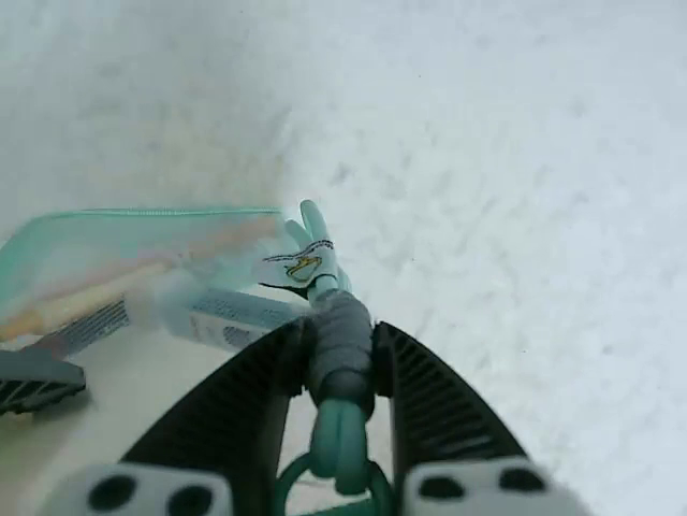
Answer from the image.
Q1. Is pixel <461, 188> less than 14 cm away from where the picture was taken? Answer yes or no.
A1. No

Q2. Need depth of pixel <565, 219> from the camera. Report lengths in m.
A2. Pixel <565, 219> lies at roughly 0.283 m from the camera.

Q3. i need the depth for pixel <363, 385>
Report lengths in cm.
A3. Looking through the camera, pixel <363, 385> is about 11.7 cm away.

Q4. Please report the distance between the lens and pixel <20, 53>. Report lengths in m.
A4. The z-distance from the camera to pixel <20, 53> is 0.263 m.

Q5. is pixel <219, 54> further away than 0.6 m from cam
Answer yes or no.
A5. No

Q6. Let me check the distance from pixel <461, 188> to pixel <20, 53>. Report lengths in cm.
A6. The distance separating pixel <461, 188> and pixel <20, 53> is roughly 25.5 cm.

